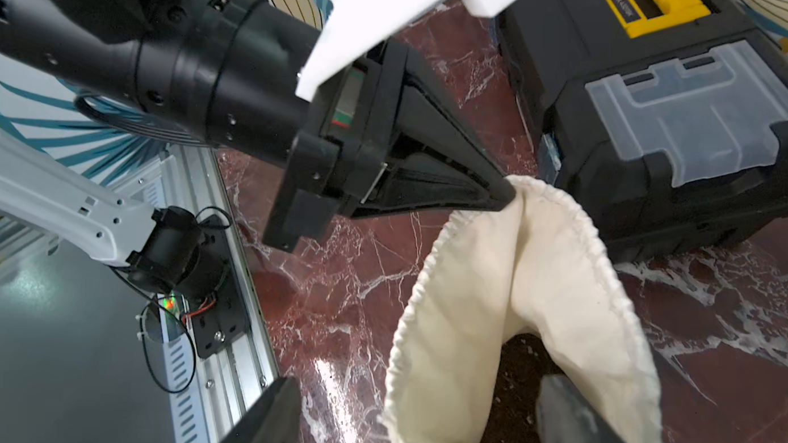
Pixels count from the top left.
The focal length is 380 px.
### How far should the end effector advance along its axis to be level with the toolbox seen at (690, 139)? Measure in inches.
8.1

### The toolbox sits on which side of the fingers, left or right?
right

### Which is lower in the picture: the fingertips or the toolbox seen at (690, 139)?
the fingertips

